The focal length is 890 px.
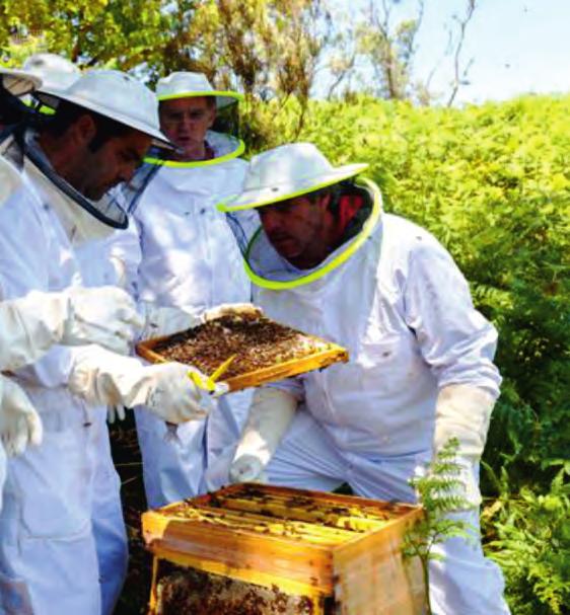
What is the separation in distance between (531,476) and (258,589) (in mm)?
2601

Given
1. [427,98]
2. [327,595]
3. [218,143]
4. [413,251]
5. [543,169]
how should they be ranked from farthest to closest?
[427,98] → [543,169] → [218,143] → [413,251] → [327,595]

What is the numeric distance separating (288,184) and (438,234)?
330 centimetres

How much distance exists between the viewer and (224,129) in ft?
28.8

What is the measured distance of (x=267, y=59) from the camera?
8641 mm

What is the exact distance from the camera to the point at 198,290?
4.87m

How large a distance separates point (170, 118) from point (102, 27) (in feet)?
26.9

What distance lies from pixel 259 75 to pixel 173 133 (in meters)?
3.87

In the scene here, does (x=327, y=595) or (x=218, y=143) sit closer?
(x=327, y=595)

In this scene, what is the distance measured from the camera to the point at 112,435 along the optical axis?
19.1ft

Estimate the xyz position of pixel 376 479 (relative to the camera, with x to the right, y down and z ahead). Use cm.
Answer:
(36, 68, 349)

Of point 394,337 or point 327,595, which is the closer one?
point 327,595

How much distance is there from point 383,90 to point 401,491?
16147 millimetres

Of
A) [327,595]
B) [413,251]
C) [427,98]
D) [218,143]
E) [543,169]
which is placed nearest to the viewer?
[327,595]

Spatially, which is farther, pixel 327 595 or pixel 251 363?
pixel 251 363

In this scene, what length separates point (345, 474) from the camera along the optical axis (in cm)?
360

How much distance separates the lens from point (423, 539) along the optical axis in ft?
8.66

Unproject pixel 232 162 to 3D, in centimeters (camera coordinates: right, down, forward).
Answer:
(-30, -84, 518)

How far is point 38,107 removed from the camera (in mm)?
3240

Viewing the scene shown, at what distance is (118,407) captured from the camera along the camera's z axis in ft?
9.54

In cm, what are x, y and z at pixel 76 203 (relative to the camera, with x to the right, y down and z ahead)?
(-69, -35, 294)

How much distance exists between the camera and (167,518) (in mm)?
2590

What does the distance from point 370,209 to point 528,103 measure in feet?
28.7
